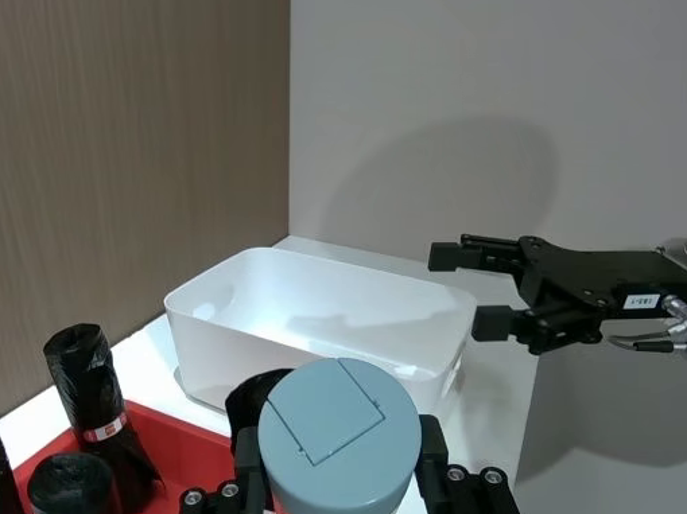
Of the spot at pixel (86, 298) and the spot at pixel (189, 201), the camera is closer to the spot at pixel (86, 298).
The estimated depth of the white box seen at (315, 318) from the camera is 27.2 inches.
In camera coordinates, the spot at pixel (240, 421) has a depth of 12.5 inches.
Relative to the camera, the spot at pixel (58, 73) sits at a depth of 20.6 inches.
The spot at pixel (282, 337) sits 27.3 inches from the camera.
Along the camera's viewing axis, the spot at pixel (37, 429) is 20.5 inches out.
The distance between the lens and the spot at pixel (427, 420) is 6.8 inches.
